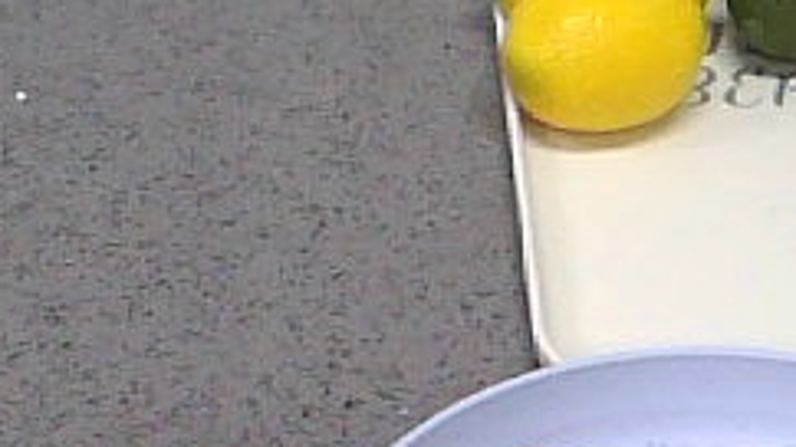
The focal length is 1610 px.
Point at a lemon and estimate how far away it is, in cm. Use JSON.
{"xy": [600, 41], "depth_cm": 54.1}
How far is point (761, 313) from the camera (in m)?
0.496
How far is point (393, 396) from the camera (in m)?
0.464
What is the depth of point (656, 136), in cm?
57.5
